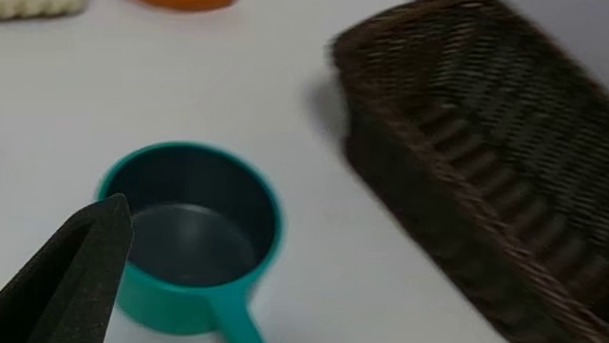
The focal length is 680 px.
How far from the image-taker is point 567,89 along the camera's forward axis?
56.5 centimetres

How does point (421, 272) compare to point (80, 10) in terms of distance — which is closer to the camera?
point (421, 272)

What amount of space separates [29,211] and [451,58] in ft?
1.262

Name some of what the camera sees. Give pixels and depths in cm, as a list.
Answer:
- pan [176,307]: 39.0 cm

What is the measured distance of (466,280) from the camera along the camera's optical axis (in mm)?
498

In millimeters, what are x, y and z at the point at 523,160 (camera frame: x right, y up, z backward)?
(195, 10, -599)

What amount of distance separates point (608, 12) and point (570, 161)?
128mm

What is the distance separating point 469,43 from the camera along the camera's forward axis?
619mm

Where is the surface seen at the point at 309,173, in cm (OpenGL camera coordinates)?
(0.4, -0.2, -55.6)

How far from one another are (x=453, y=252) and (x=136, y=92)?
0.283 metres

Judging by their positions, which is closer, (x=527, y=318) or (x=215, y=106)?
(x=527, y=318)

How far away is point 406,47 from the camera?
0.574 meters

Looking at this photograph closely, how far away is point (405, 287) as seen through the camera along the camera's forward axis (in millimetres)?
505

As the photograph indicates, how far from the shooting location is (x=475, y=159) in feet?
1.993

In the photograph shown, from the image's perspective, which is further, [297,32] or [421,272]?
[297,32]

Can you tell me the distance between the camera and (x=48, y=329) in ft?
0.300

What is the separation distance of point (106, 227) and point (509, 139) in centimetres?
53.7

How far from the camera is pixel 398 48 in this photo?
565 millimetres
